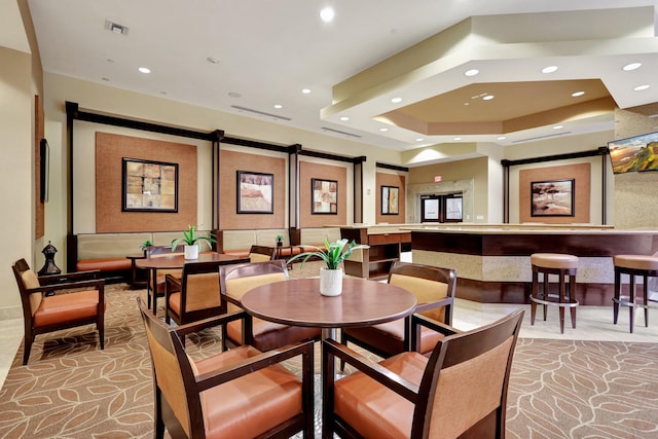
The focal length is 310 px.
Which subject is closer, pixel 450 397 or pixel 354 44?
pixel 450 397

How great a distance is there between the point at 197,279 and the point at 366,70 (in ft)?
13.7

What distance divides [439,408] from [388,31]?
14.2 feet

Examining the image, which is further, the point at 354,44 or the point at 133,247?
the point at 133,247

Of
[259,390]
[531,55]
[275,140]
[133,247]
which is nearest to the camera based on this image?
[259,390]

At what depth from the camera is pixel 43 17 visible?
3.86 metres

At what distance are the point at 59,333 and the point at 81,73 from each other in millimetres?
4463

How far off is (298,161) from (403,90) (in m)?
4.60

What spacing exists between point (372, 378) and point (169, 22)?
4692mm

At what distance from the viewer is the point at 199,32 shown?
13.5 ft

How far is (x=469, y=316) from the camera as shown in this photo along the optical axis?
3.97 meters

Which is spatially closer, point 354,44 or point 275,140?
point 354,44

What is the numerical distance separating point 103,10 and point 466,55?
4.42 meters

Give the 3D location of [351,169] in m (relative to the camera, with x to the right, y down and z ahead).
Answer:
(0.73, -1.66, 10.08)

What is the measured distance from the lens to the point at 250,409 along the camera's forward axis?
1262 millimetres

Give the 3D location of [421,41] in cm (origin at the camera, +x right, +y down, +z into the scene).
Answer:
(127, -245, 421)

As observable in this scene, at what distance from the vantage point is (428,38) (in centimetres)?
413

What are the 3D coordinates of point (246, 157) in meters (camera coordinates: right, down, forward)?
(-2.11, -1.57, 7.79)

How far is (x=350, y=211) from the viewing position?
33.0 feet

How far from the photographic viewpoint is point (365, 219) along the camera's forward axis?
9930mm

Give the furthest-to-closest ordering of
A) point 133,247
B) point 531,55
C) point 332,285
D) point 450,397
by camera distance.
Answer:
point 133,247
point 531,55
point 332,285
point 450,397

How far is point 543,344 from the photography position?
3.06m

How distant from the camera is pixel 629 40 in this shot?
11.3ft
